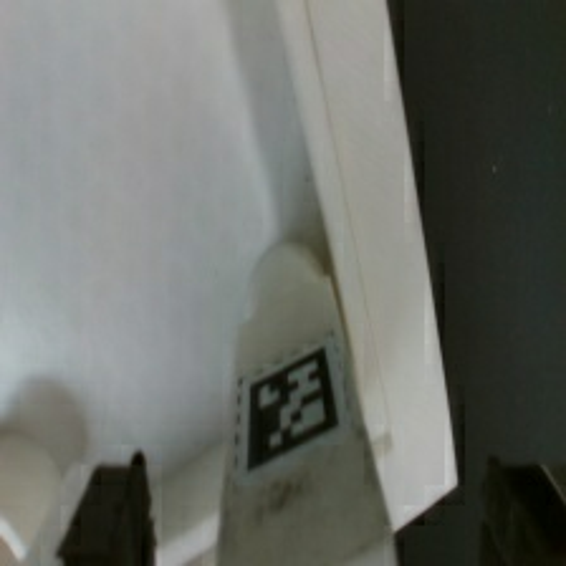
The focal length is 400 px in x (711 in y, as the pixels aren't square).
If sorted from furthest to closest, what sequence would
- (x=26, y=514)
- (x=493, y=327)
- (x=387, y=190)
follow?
(x=493, y=327), (x=26, y=514), (x=387, y=190)

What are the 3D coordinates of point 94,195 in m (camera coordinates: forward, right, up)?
(0.135, -0.065, 0.016)

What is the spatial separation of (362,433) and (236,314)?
2.96 inches

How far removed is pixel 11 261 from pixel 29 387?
2.8 centimetres

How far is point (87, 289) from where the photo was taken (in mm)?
141

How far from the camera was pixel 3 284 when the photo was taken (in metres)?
0.14

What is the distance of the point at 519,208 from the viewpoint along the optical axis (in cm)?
15.3

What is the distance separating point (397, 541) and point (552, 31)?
0.13m

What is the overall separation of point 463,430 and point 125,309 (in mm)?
140

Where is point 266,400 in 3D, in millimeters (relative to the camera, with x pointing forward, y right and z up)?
(94, -5, -16)

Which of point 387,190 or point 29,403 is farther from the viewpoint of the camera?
point 29,403

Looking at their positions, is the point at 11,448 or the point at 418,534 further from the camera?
the point at 418,534

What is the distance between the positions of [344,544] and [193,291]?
0.300 ft

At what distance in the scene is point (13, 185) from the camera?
0.435 ft

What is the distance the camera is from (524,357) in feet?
0.55

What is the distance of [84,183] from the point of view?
134mm

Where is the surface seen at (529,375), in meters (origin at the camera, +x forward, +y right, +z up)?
(0.169, 0.102, -0.023)

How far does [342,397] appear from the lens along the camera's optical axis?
0.284 feet

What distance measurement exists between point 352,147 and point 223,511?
0.07 metres

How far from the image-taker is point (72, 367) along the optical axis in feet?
0.48

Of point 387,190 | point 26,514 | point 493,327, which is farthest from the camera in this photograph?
point 493,327

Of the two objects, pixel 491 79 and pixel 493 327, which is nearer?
pixel 491 79

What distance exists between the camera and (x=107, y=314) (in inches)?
5.64
